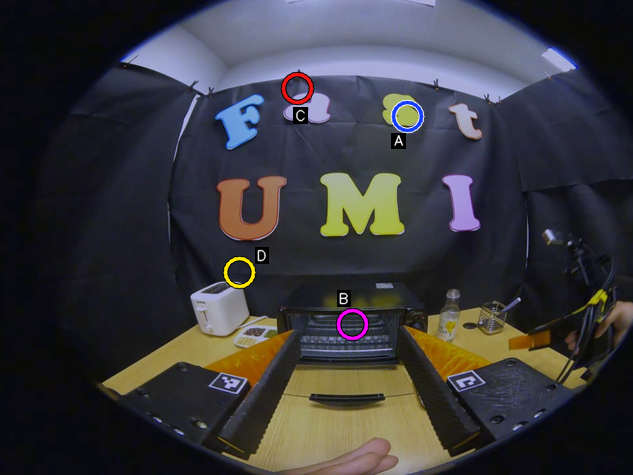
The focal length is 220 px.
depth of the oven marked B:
56.3cm
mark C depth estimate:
82.8cm
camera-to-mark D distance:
82.3cm
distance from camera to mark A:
81.1cm
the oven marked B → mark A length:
106.0cm
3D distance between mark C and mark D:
103.9cm
